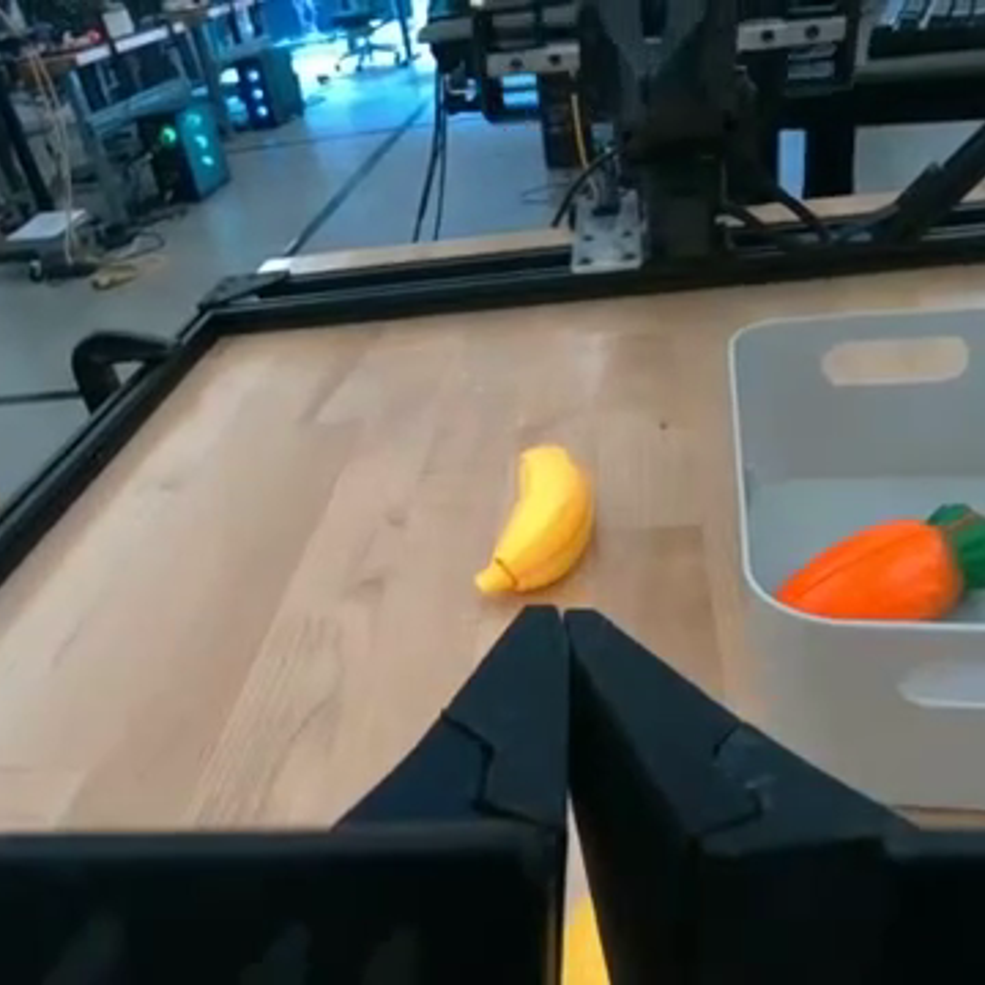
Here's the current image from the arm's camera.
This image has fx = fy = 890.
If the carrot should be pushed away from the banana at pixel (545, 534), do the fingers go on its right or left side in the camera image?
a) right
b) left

b) left

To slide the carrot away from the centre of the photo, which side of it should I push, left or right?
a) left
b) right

a) left

